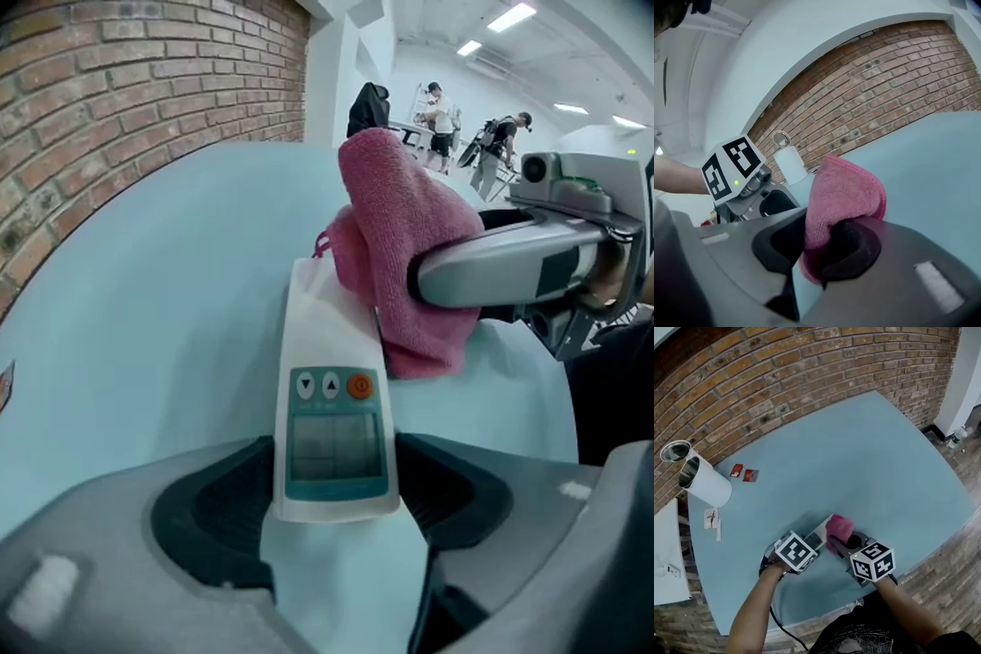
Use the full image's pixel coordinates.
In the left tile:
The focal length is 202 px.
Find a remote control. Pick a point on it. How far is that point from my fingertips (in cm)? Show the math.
Where the fingertips would meet: at (347, 432), depth ≈ 11.0 cm
Remote control: at (332, 404), depth ≈ 9.6 cm
Ahead = object depth − fingertip depth = 9.6 − 11.0 = -1.4 cm
Right of the fingertips ≈ -0.8 cm
Down from the fingertips ≈ -2.1 cm
Total distance = √(ahead² + right² + down²) = √((-1.4)² + (-0.8)² + (-2.1)²) = 2.6 cm
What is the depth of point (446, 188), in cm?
9.1
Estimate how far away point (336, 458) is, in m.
0.084
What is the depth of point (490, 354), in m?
0.144
